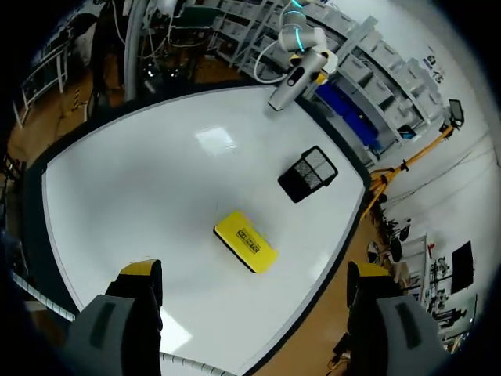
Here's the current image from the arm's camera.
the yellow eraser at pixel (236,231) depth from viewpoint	10 in
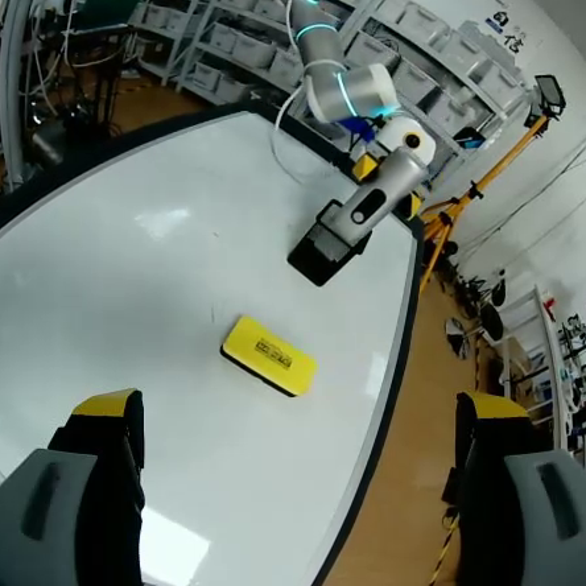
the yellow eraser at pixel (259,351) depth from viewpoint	12 in
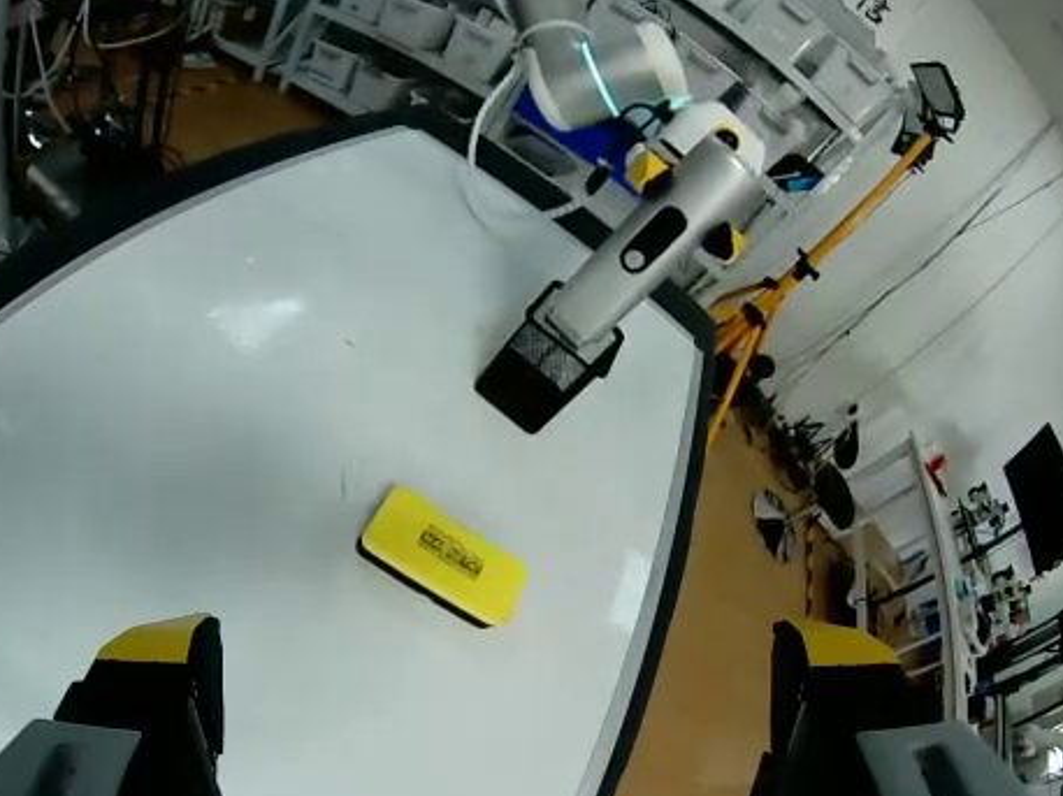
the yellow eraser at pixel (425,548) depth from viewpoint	12 in
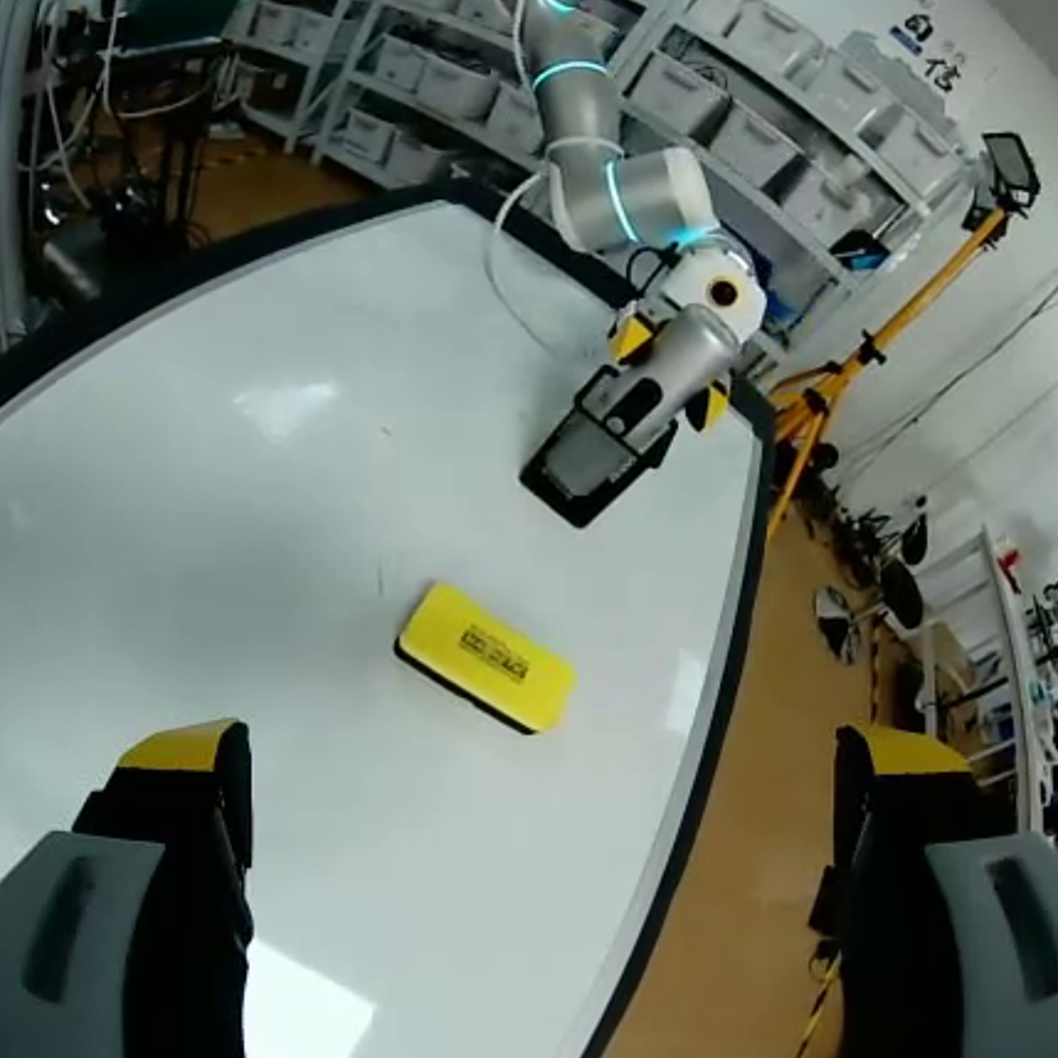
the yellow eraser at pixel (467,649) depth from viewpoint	12 in
